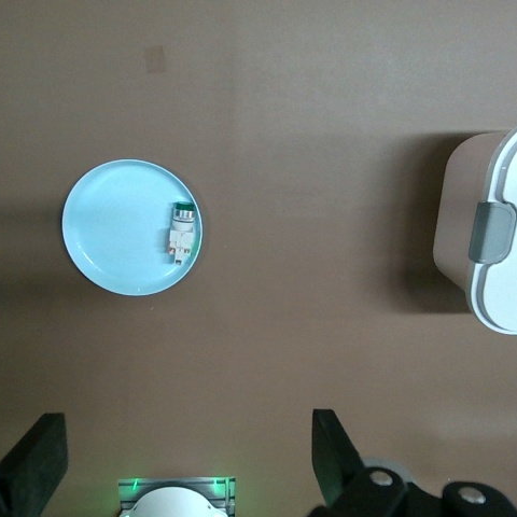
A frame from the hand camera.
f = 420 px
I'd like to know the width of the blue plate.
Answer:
About 185 mm.
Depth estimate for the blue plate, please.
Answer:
About 559 mm.
